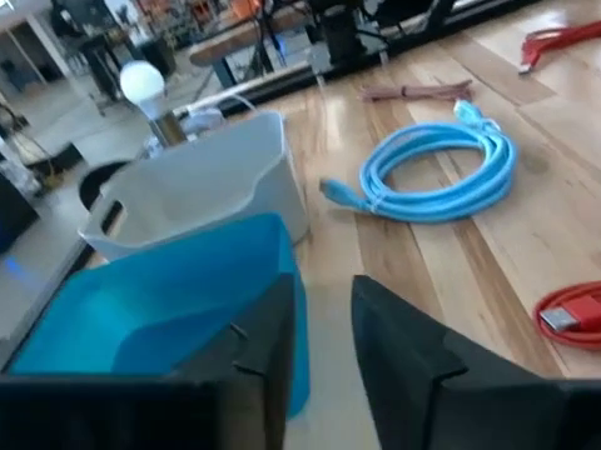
Prompt: the 3d offset from hand to the teal bin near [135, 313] in hand frame
In centimetres, please. Tell me briefly.
Response: You'd move 14.6 centimetres left, 13.2 centimetres down and 20.4 centimetres forward.

